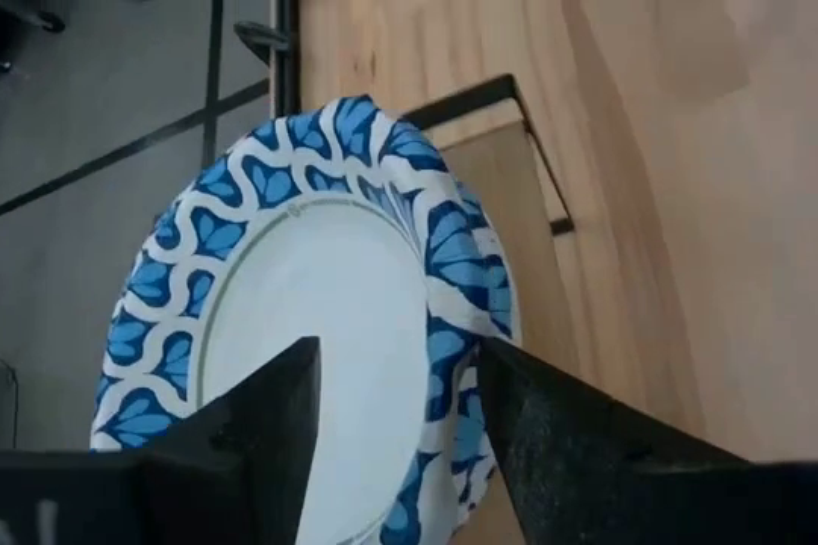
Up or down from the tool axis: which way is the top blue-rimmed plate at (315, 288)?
Down
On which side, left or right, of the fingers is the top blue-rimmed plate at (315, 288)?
Left
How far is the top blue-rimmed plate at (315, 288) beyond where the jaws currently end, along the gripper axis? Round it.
Approximately 10 cm
